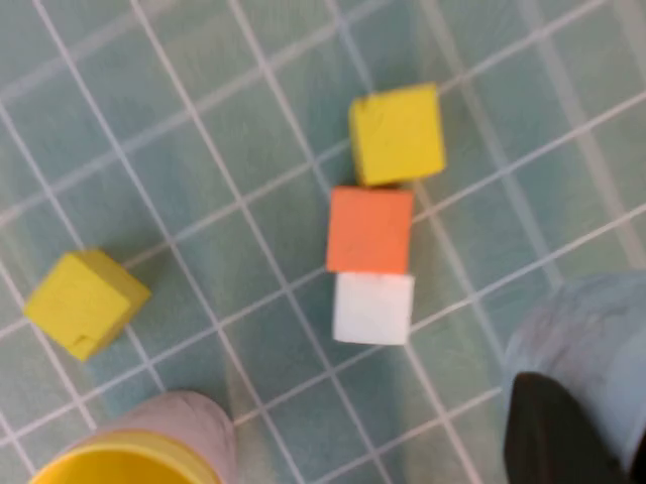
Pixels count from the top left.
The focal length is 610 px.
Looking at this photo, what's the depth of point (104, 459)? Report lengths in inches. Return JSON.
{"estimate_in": 10.6}
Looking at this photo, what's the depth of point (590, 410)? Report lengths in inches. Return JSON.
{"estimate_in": 4.0}
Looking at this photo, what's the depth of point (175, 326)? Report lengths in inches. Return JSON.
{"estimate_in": 11.9}
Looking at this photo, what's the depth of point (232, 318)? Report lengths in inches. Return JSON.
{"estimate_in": 11.9}
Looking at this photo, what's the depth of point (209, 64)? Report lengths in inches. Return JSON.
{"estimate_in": 11.4}
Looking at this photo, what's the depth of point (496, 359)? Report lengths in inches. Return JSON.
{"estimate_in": 12.0}
